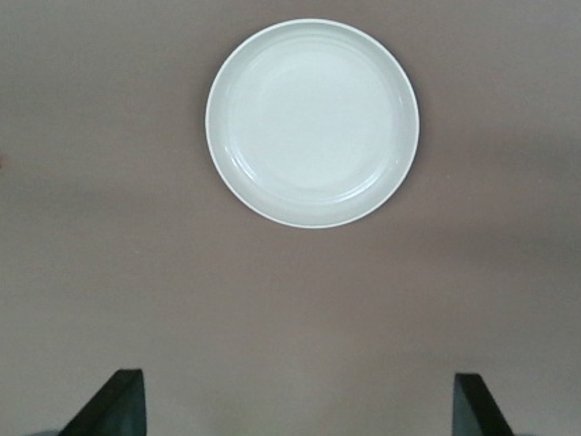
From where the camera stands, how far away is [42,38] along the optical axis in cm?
50.4

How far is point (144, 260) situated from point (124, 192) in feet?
0.257

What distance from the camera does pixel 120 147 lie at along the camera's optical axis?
1.765ft

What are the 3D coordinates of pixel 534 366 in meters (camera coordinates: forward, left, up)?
(0.587, -0.280, -0.171)

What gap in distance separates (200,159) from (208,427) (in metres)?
0.340

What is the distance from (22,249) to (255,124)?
295mm

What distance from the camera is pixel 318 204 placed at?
1.739 ft

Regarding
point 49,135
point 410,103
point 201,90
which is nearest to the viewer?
point 410,103

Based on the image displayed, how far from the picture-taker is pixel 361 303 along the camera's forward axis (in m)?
0.578

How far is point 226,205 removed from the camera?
0.551m

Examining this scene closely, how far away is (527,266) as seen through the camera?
54.2 cm

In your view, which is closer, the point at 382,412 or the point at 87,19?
the point at 87,19

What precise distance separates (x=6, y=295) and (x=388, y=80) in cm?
48.1

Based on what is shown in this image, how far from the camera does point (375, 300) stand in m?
0.575

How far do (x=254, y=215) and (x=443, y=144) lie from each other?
8.05 inches

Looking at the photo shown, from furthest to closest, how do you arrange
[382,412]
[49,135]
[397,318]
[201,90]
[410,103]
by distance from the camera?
1. [382,412]
2. [397,318]
3. [49,135]
4. [201,90]
5. [410,103]

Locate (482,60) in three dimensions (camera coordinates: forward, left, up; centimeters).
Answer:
(46.9, -17.9, 14.7)

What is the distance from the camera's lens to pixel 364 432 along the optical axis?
2.118 ft

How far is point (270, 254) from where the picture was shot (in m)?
0.567

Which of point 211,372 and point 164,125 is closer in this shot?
point 164,125

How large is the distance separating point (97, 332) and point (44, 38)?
32.2 centimetres

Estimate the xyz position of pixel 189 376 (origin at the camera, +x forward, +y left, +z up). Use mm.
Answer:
(638, 117, -186)
